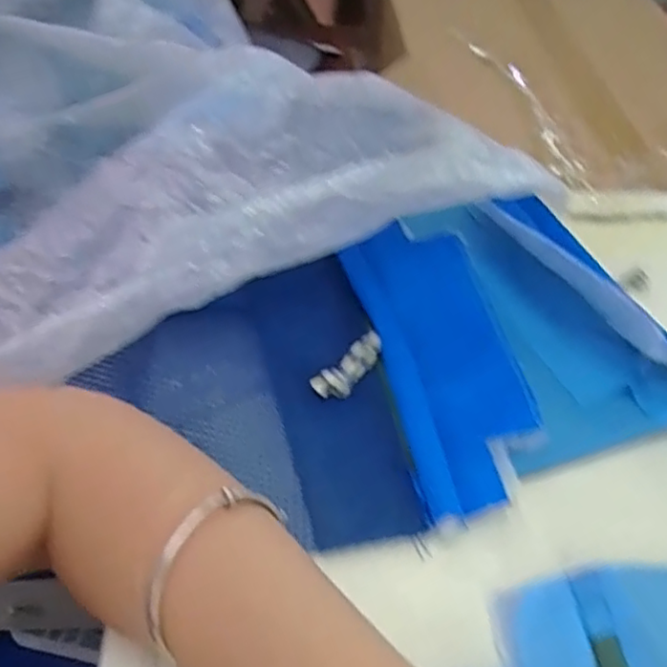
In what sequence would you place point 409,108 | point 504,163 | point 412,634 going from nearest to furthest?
point 412,634, point 504,163, point 409,108

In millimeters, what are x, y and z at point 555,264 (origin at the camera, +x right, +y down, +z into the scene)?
(133, -42, 387)

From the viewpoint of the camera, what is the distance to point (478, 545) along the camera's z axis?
0.305 meters

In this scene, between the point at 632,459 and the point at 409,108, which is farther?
the point at 409,108

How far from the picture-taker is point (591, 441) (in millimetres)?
355

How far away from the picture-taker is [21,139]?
547mm

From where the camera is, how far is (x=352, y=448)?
1.099 feet

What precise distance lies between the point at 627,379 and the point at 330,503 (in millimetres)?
197

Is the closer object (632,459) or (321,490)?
(321,490)

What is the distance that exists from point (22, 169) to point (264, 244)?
314 mm

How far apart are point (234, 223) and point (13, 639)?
84.4 cm

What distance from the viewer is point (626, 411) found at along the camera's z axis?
370 mm

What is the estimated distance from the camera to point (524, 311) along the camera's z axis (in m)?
0.410

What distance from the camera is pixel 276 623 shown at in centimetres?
23.4

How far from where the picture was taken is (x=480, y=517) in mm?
314

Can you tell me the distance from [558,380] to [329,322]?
5.45 inches

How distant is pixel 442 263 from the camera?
0.412m

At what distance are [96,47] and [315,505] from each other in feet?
1.479

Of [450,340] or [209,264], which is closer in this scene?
[209,264]

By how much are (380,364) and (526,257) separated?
0.489 feet

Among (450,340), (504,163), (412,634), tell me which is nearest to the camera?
(412,634)

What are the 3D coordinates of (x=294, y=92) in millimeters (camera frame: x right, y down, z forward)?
(-27, -171, 457)

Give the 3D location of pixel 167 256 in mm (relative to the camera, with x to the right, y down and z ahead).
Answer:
(-89, -41, 348)
